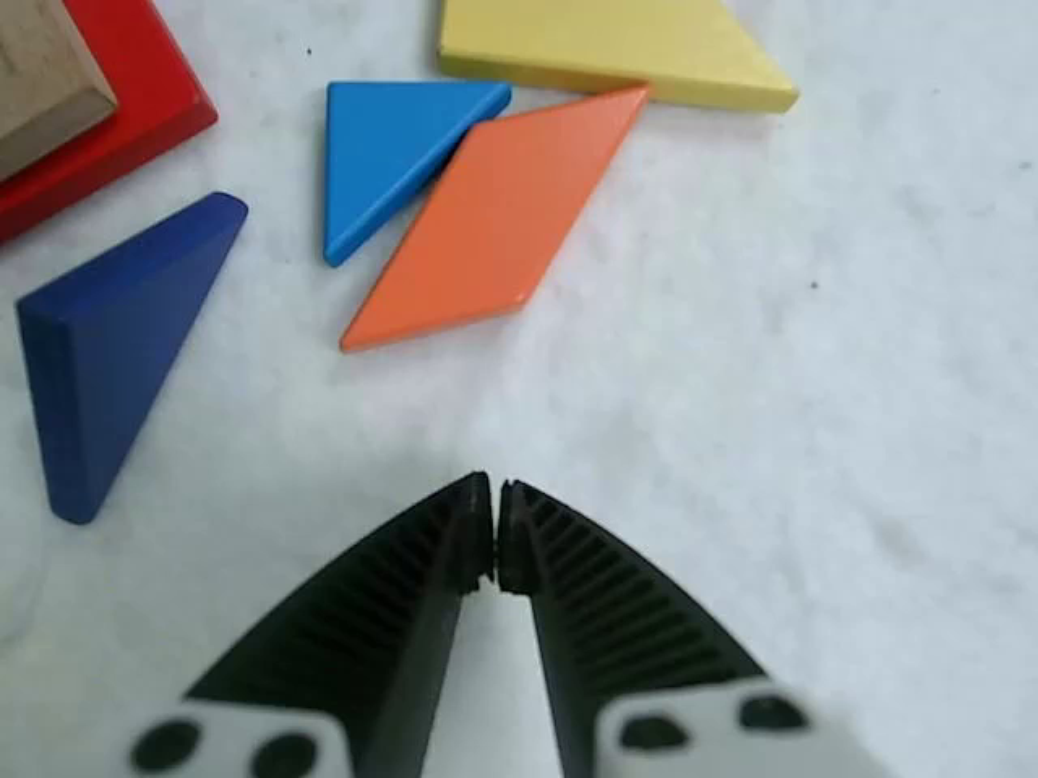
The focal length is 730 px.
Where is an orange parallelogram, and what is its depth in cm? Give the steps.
Pixel: (495, 219)
Edge pixels: (437, 183), (555, 255)
Size in the image = sqrt((555 - 437)^2 + (255 - 183)^2) = 138 px
Actual size: about 2.5 cm
Distance = focal length * actual size / size in the image = 730 * 2.5 / 138 = 13.2 cm
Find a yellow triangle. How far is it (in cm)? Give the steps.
Pixel: (607, 49)
Edge pixels: (438, 27), (772, 60)
Size in the image = sqrt((772 - 438)^2 + (60 - 27)^2) = 336 px
Actual size: about 6.3 cm
Distance = focal length * actual size / size in the image = 730 * 6.3 / 336 = 13.7 cm
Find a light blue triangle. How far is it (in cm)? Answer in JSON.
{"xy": [383, 154], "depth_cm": 13.4}
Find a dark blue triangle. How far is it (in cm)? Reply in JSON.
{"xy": [114, 347], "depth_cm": 11.8}
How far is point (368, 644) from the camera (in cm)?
8.8
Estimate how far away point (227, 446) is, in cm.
13.6
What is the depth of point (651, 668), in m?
0.083
